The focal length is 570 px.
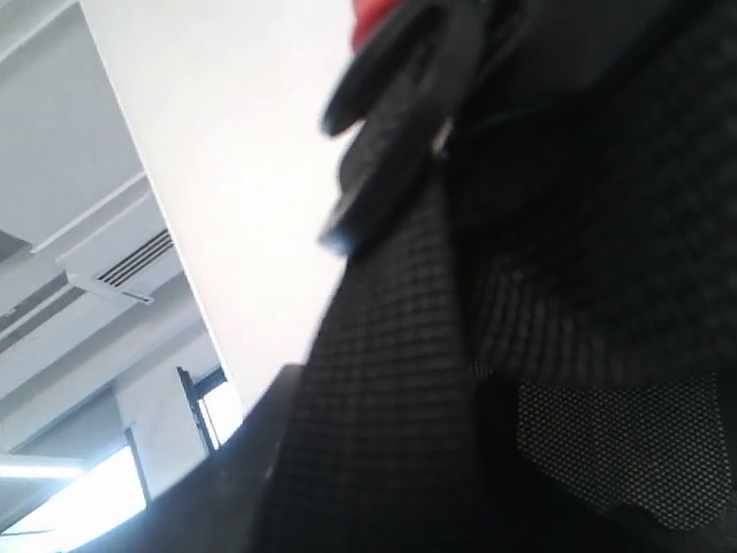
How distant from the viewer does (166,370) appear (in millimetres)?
3245

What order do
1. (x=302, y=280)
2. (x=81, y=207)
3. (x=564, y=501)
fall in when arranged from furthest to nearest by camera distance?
(x=81, y=207) → (x=302, y=280) → (x=564, y=501)

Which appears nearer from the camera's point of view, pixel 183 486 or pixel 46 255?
pixel 183 486

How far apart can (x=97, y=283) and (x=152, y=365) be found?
2.394 ft

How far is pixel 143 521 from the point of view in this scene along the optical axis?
0.064 metres

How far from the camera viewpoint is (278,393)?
0.099 metres

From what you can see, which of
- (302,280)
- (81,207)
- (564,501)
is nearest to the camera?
(564,501)

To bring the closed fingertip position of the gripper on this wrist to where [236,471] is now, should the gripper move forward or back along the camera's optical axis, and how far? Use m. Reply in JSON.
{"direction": "back", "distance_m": 0.044}

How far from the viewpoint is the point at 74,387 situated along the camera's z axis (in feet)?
10.080

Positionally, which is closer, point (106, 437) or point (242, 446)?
point (242, 446)

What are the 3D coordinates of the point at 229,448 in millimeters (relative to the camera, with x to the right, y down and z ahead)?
(-20, 29, 83)

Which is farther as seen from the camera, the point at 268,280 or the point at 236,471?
the point at 268,280

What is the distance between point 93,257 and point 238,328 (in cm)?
205.0

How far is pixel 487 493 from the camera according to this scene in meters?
0.071

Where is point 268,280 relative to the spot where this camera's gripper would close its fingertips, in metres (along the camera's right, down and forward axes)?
(-0.150, 0.012, 0.751)

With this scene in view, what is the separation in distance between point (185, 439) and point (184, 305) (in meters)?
0.708

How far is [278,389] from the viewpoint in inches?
3.97

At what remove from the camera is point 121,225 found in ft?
8.458

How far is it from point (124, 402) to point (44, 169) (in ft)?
5.395

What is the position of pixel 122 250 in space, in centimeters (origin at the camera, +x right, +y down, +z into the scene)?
(-115.3, -0.6, 270.0)

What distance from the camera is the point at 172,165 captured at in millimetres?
1014

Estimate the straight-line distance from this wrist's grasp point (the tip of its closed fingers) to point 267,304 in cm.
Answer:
76.3

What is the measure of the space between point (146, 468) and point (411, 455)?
345.3cm

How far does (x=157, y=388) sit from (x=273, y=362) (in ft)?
8.794

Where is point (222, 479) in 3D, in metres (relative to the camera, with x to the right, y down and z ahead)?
(-0.019, 0.030, 0.074)

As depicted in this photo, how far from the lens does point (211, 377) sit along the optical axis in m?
3.237

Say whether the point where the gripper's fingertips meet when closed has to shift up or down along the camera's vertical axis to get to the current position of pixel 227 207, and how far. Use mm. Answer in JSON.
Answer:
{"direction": "up", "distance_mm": 104}
